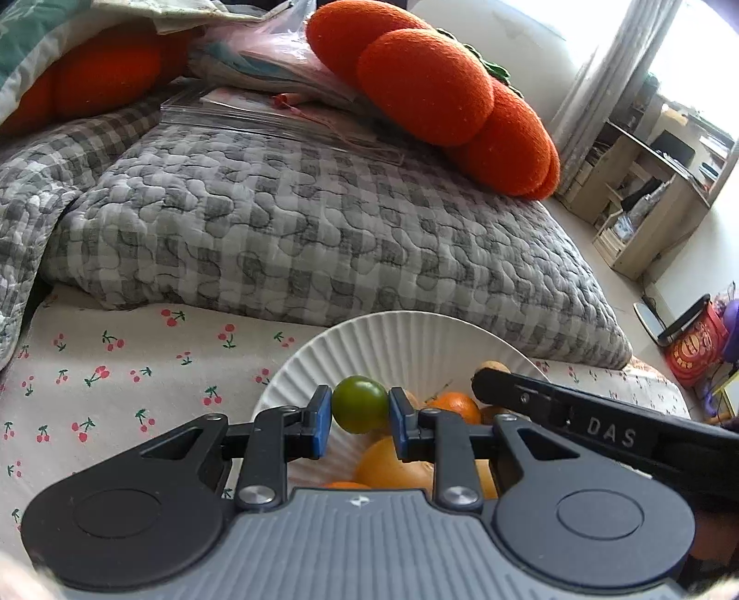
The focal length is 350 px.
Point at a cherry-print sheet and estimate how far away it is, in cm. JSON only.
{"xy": [116, 369], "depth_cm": 17.2}
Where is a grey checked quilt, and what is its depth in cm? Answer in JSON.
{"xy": [300, 231], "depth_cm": 21.7}
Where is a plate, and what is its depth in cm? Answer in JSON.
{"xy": [416, 333], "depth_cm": 21.3}
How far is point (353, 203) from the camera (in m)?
0.238
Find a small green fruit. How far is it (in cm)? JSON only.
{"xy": [359, 404], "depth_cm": 14.2}
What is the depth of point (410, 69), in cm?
23.3
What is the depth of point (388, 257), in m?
0.233
